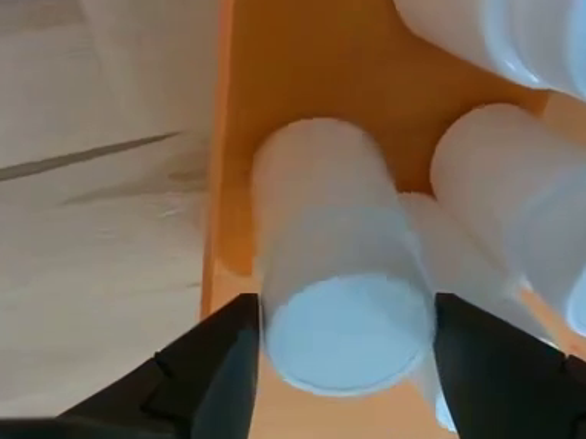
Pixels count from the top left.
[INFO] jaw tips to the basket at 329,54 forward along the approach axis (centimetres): 5.5
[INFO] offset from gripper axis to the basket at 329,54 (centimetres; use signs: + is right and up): (-0.5, 5.4)
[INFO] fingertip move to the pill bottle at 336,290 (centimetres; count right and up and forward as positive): (-0.5, 1.3, -1.2)
